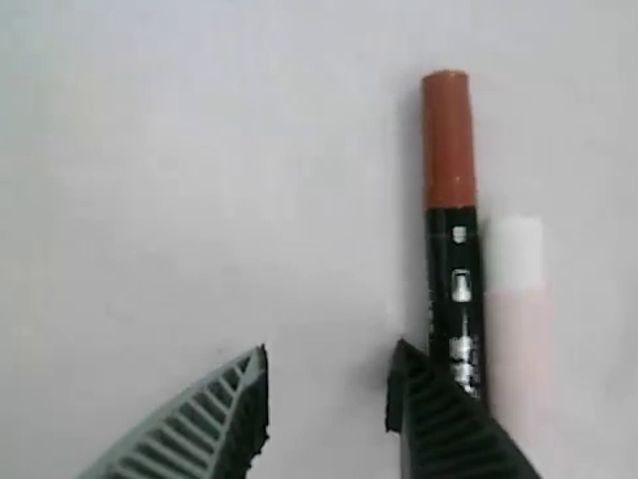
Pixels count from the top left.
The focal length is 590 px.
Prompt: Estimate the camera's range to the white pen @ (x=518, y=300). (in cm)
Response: about 13.6 centimetres

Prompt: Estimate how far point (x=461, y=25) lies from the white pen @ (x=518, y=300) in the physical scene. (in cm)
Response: about 6.5 centimetres

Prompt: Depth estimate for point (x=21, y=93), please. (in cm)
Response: about 15.6 centimetres

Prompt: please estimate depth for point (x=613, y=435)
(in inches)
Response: about 5.5 inches

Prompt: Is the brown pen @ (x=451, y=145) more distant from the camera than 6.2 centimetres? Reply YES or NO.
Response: YES

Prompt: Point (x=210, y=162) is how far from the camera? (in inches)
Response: about 5.9 inches

